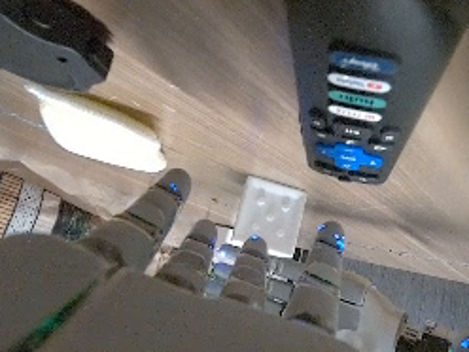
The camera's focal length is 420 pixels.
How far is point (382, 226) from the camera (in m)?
0.42
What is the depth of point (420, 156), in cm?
21.7
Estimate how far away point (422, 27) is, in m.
0.09
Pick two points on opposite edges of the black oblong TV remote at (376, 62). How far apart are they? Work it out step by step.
True size ≈ 4.2 cm
Opposite edges: (288, 17), (431, 90)
Apparent size = √((431 − 288)² + (90 − 17)²) = 161 px
